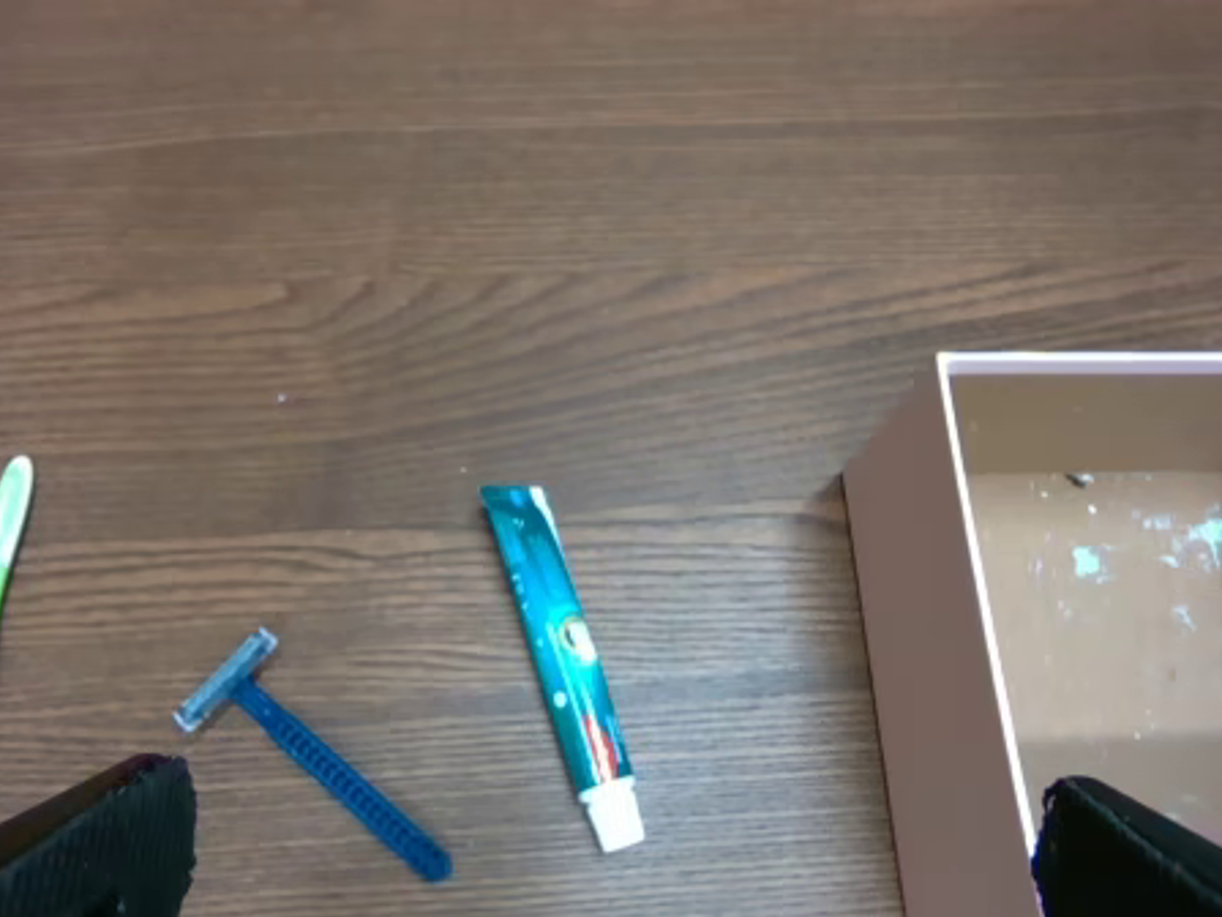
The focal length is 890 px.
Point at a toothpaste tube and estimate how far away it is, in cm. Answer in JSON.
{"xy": [568, 670], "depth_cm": 32.8}
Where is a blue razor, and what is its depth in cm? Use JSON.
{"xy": [235, 686], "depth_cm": 33.0}
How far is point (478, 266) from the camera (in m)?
0.416
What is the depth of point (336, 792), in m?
0.320
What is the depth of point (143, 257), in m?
0.405
